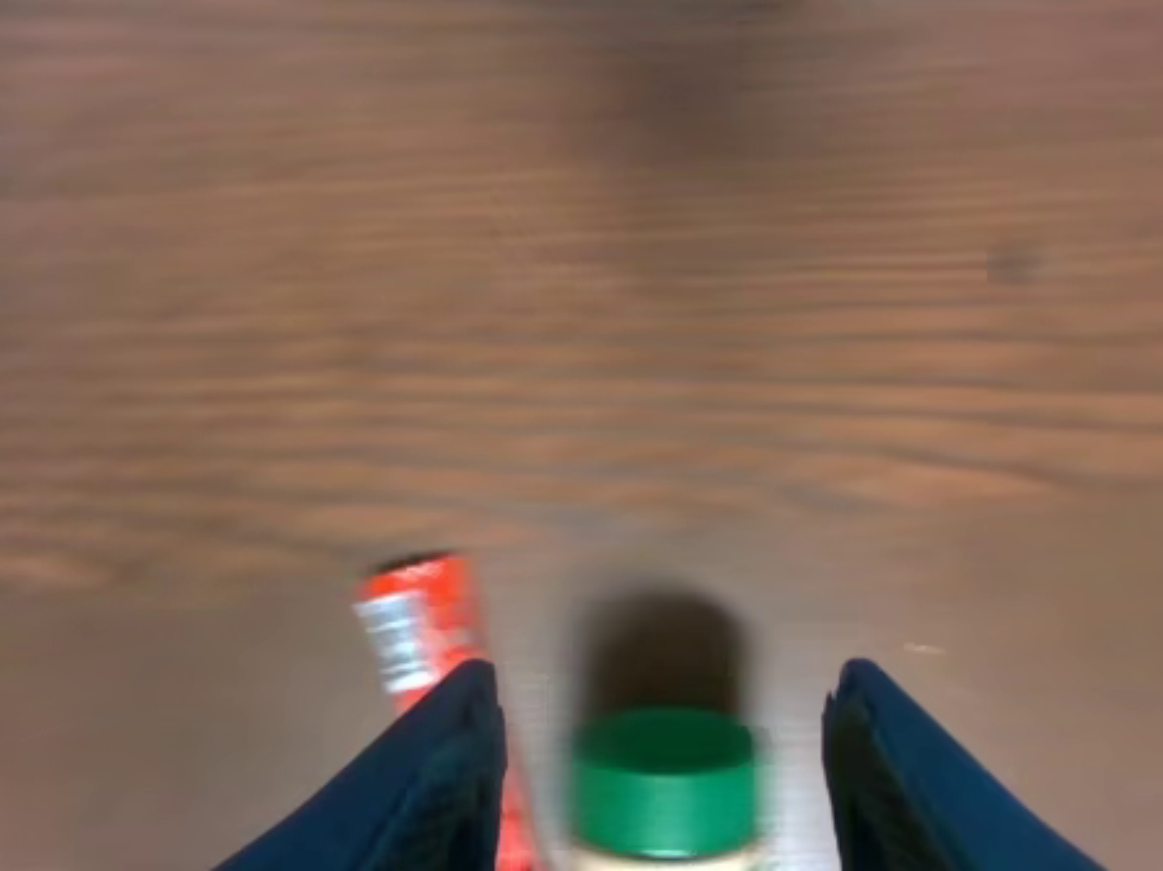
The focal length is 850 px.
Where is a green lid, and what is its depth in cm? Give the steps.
Location: (664, 758)
Opposite edges: (573, 782), (755, 782)
Apparent span = 755 - 573 = 182 px
Real span: about 5.3 cm
Distance = focal length * real span / apparent span = 850 * 5.3 / 182 = 24.8 cm
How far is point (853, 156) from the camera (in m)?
0.313
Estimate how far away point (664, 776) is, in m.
0.240
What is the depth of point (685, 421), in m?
0.307
